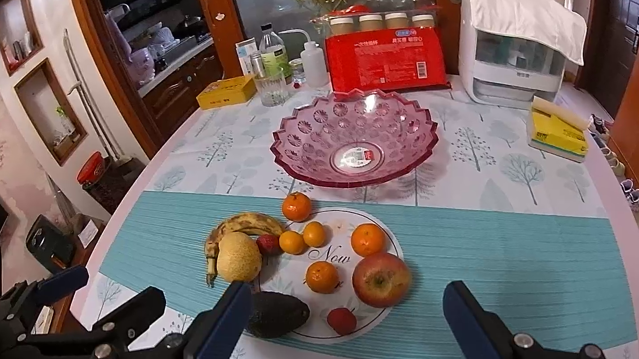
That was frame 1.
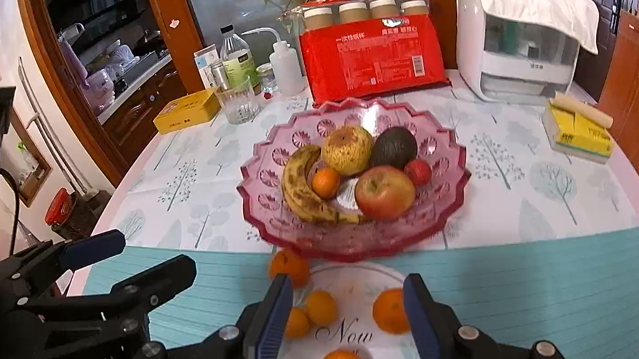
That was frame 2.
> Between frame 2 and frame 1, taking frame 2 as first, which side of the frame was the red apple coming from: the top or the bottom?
The top.
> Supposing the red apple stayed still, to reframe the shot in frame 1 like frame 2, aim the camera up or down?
Down.
